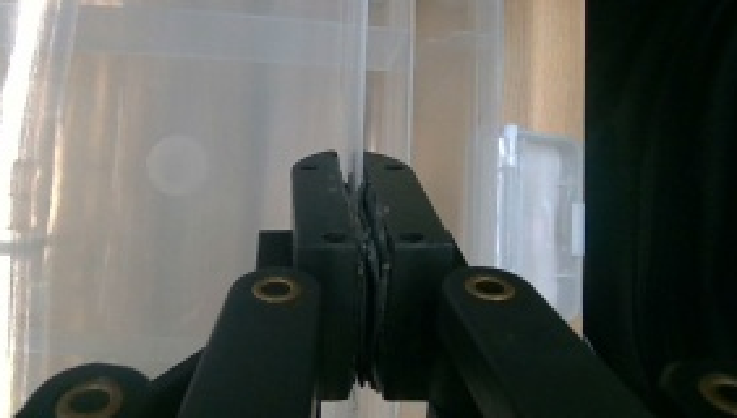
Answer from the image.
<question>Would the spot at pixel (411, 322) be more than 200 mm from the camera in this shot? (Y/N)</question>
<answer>N</answer>
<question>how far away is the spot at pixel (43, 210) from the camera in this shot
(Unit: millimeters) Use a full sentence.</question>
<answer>The spot at pixel (43, 210) lies at roughly 225 mm from the camera.</answer>
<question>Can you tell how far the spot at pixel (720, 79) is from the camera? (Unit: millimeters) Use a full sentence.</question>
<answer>The spot at pixel (720, 79) appears at a camera distance of 304 mm.</answer>
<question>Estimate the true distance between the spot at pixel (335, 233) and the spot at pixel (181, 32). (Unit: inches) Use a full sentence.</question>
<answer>Taking depth into account, the spot at pixel (335, 233) and the spot at pixel (181, 32) are 7.4 in apart.</answer>
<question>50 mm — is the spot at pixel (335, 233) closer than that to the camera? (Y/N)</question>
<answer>N</answer>
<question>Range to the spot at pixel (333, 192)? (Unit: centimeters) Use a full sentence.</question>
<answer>Relative to the camera, the spot at pixel (333, 192) sits at a depth of 10.5 cm.</answer>
